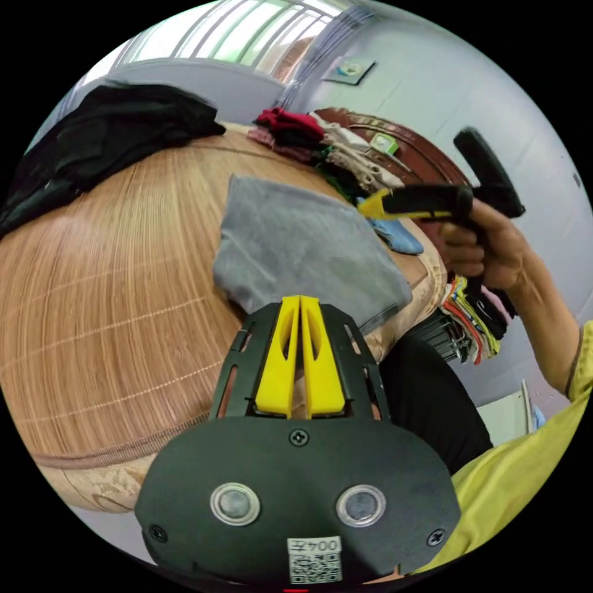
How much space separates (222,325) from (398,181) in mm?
972

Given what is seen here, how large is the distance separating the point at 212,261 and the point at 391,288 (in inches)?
11.61

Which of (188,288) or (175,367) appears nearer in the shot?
(175,367)

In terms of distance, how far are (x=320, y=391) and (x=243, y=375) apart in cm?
3.3

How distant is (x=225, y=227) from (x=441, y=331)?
39.41 inches

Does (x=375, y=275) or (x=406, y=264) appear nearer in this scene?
(x=375, y=275)

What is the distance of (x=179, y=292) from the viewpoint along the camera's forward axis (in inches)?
6.22

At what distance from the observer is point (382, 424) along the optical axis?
0.05 metres

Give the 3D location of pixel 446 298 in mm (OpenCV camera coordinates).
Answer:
(713, -20, 668)

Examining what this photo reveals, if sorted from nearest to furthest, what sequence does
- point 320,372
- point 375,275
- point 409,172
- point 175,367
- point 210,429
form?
point 210,429 → point 320,372 → point 175,367 → point 375,275 → point 409,172

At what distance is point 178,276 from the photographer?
0.17 m

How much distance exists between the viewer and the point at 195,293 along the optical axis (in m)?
0.17

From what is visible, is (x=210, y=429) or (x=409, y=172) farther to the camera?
(x=409, y=172)

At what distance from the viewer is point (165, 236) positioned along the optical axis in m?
0.18

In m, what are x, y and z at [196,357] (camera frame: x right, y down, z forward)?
(-0.091, 0.048, 0.135)

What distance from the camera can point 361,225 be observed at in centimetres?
36.6

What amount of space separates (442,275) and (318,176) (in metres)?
0.81

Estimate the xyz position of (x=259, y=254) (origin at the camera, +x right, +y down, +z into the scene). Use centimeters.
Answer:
(-5.1, -6.1, 21.4)

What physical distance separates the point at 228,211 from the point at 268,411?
10.15 inches

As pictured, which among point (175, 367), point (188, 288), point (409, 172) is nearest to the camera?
point (175, 367)

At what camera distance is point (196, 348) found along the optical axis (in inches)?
5.48

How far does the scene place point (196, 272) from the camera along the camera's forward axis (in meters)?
0.18

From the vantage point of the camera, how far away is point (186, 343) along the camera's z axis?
137 millimetres
